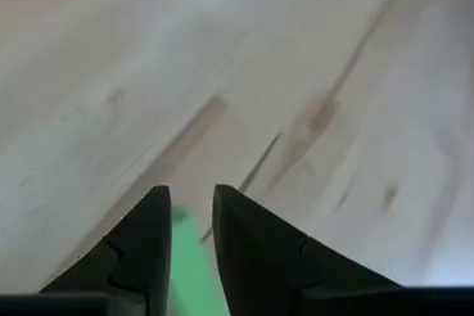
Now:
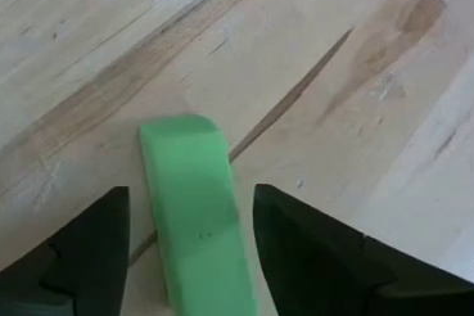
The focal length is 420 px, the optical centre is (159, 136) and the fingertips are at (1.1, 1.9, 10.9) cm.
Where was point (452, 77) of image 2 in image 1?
[344, 156]
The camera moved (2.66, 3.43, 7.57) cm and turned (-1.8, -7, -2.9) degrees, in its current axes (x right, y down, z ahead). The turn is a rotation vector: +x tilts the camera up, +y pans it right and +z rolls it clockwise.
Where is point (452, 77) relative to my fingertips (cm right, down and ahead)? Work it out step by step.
In image 1: (344, 156)
Lens distortion: small
With the camera's turn undone = (344, 156) rotated by (1.8, 7, 2.9) degrees = (408, 155)
Shift in y = 155 - 77 = 78 px
Pixels from centre = 155 - 136 = 19 px
Depth = (focal length × move down - pixels from centre × move ahead) / shift = (420 × 3.43 - 19 × 7.57) / 78 = (1440.6 - 143.83) / 78 = 1296.77 / 78 = 16.6 cm
Right of the camera ≈ 11.7 cm
Down from the camera ≈ -2.4 cm
From the fingertips = (right, down, depth) - fingertips = (11.7, -2.4, 16.6) - (1.1, 1.9, 10.9) = (10.6, -4.3, 5.7) cm
Between the fingers? no
